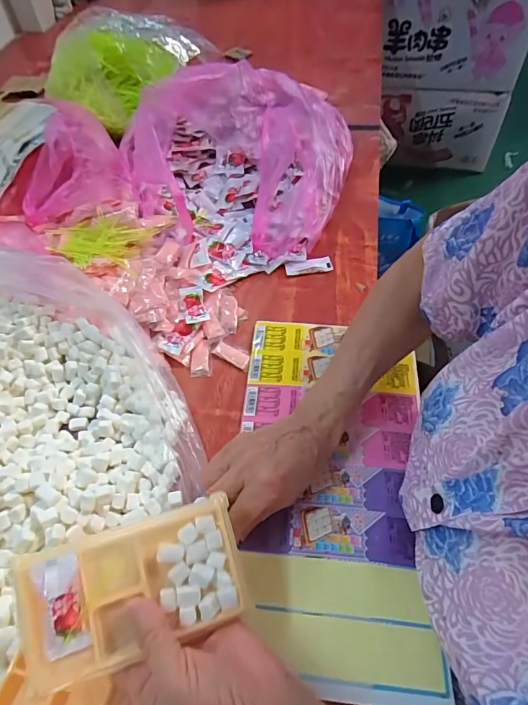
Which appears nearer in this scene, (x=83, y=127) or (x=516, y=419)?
(x=516, y=419)

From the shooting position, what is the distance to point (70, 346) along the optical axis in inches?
18.63

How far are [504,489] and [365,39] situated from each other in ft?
3.797

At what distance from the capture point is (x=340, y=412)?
0.375 metres

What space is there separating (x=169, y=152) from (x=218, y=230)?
16.0 centimetres

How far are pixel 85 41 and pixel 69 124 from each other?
0.218 m

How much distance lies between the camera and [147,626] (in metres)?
0.251

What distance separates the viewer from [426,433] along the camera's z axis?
0.340m

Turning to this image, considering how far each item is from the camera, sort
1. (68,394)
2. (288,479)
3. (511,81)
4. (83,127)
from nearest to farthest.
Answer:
(288,479)
(68,394)
(83,127)
(511,81)

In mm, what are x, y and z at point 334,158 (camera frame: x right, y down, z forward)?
(95, -264, 599)

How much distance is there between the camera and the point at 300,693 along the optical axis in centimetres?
24.4

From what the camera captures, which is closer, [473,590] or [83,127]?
[473,590]

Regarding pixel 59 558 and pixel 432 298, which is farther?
pixel 432 298

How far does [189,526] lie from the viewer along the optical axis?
0.945 feet

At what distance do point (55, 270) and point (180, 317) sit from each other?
141mm

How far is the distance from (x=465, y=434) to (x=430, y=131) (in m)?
1.835

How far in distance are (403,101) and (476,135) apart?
1.062 ft

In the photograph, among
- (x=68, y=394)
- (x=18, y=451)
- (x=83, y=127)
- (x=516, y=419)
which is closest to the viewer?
(x=516, y=419)

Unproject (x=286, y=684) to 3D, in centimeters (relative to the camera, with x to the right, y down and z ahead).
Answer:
(1.3, 18.9, 24.6)

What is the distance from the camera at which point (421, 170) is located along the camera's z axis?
1882 millimetres

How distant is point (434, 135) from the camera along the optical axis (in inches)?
70.12

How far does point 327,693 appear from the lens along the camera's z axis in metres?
0.303

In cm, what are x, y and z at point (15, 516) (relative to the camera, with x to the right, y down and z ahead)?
(-20.6, 13.6, 35.6)
